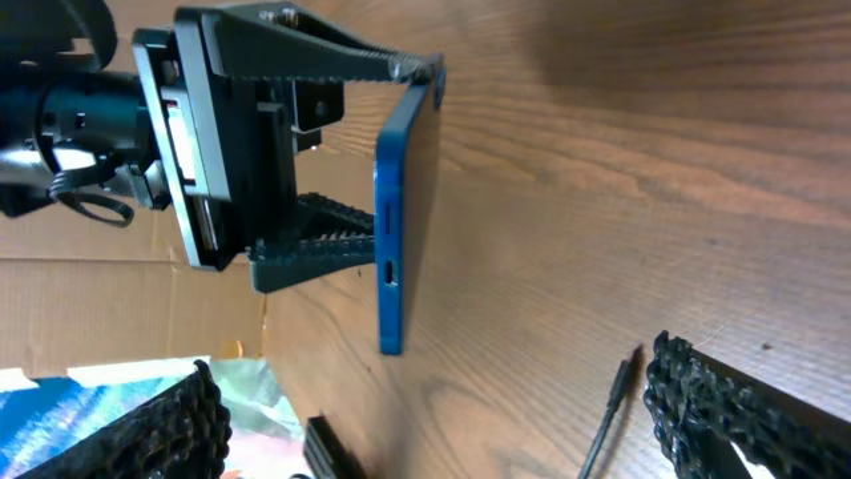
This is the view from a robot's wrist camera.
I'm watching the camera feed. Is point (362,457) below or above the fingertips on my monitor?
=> below
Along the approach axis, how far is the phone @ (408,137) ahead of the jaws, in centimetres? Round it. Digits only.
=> 5
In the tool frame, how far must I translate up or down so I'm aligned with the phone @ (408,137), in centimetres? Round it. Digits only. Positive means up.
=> 5
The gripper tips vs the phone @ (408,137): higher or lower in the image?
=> lower
